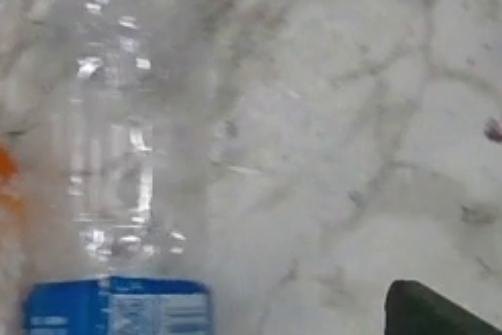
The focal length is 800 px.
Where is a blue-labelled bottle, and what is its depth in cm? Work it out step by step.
Pixel: (120, 301)
Opposite edges: (25, 321), (212, 321)
Apparent size = 212 − 25 = 187 px
Real size ≈ 5.9 cm
Distance = focal length × real size / apparent size = 800 × 5.9 / 187 = 25.2 cm
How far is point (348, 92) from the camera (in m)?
0.313
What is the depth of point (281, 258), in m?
0.302
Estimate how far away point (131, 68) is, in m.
0.317
